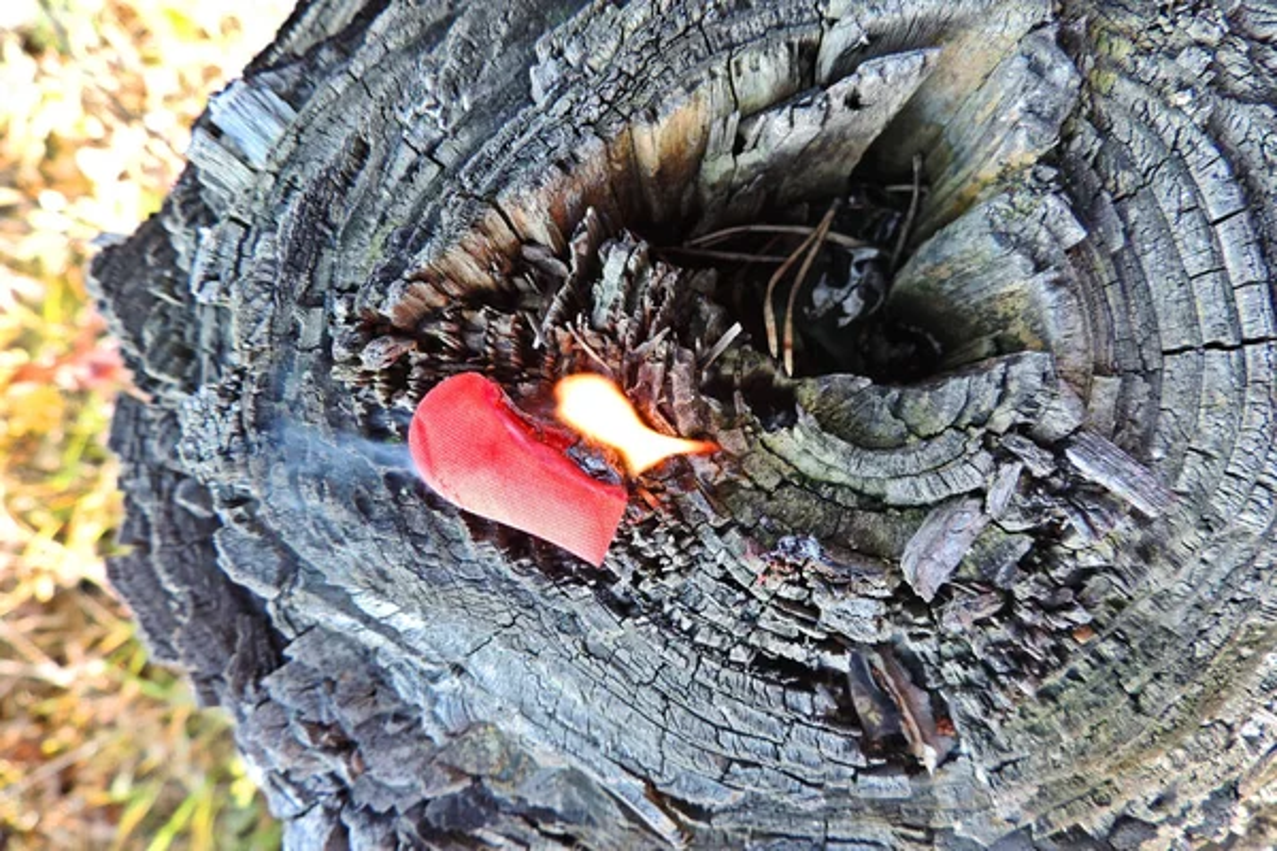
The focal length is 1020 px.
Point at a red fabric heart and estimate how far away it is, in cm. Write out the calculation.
Position in the image: (509, 469)
Edges: (418, 405), (611, 539)
Span in pixels = √((611 - 418)² + (539 - 405)²) = 235 px
Real span ≈ 4.7 cm
Depth = focal length · real span / span in pixels = 1020 · 4.7 / 235 = 20.4 cm
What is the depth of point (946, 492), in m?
0.198
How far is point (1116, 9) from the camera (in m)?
0.194
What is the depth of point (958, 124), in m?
0.210
